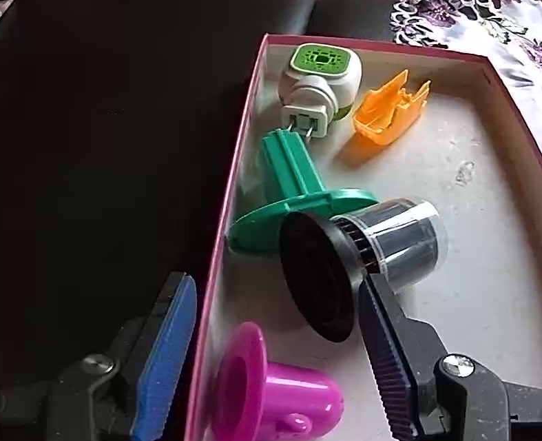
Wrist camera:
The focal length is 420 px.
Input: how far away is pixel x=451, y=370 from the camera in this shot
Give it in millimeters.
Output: Approx. 75 mm
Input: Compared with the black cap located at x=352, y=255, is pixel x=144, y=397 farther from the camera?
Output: Nope
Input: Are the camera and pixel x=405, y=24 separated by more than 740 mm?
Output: Nope
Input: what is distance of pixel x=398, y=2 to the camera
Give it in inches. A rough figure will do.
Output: Approx. 17 in
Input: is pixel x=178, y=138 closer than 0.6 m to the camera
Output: Yep
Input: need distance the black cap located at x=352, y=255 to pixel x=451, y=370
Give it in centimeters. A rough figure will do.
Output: Approx. 9 cm
